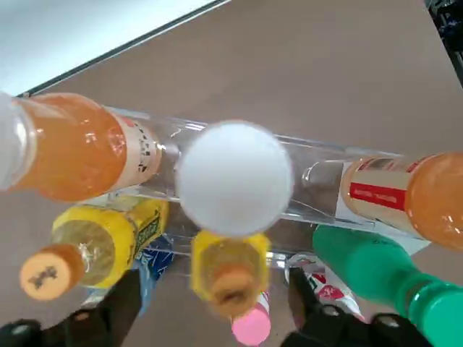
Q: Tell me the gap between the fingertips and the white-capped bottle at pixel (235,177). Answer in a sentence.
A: From the end effector fingertips to the white-capped bottle at pixel (235,177) it is 3.4 inches.
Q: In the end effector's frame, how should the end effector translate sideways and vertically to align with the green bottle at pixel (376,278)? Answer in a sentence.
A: The in-plane displacement from the gripper axis to the green bottle at pixel (376,278) amounts to 5.3 inches to the right and 1.9 inches down.
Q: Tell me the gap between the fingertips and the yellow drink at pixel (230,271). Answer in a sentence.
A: From the end effector fingertips to the yellow drink at pixel (230,271) it is 0.9 inches.
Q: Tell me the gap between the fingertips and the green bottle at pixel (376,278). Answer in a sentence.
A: From the end effector fingertips to the green bottle at pixel (376,278) it is 6.5 inches.
